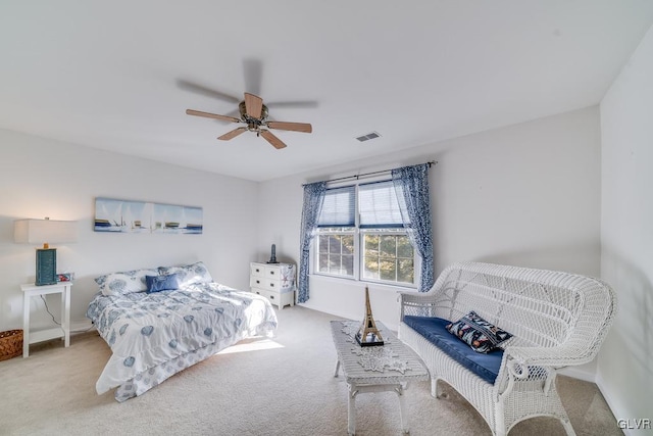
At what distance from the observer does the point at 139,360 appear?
2209 mm

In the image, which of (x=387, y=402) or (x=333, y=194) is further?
(x=333, y=194)

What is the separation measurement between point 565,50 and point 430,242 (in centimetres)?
212

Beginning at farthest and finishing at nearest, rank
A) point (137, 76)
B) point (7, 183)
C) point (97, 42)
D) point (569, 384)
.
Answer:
1. point (7, 183)
2. point (569, 384)
3. point (137, 76)
4. point (97, 42)

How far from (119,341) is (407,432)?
2.40 m

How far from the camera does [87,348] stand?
3002 mm

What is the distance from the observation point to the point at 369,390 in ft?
5.72

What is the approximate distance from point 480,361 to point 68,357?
3.96 metres

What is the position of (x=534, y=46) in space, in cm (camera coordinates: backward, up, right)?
(-165, 109, 132)

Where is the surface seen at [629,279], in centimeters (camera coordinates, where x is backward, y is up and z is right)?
(-183, -43, 212)

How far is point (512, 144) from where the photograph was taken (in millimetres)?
2795

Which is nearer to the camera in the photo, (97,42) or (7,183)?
(97,42)

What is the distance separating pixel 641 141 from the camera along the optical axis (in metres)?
1.66

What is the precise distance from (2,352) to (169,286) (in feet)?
5.09

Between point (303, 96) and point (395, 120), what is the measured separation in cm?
106

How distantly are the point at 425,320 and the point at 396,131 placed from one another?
6.88 ft

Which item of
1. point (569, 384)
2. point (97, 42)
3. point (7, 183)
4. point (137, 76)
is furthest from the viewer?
point (7, 183)

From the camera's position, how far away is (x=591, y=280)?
1744 mm

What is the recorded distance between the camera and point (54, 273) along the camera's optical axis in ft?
10.1

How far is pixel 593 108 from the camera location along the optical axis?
2.40 m

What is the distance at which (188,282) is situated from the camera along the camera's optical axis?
3891 mm

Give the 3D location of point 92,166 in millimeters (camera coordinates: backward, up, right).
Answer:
(-3596, 705, -3235)
